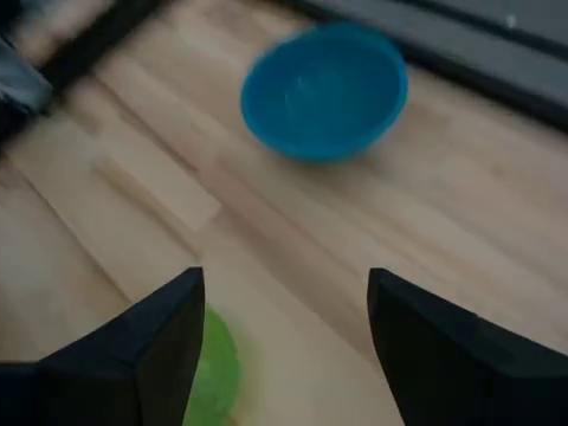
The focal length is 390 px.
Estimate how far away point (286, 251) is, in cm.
36.3
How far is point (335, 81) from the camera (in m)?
0.39
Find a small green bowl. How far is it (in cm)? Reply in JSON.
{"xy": [213, 367], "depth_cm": 33.0}
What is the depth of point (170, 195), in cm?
42.0
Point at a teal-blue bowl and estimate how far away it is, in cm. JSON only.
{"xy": [324, 88], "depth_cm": 39.9}
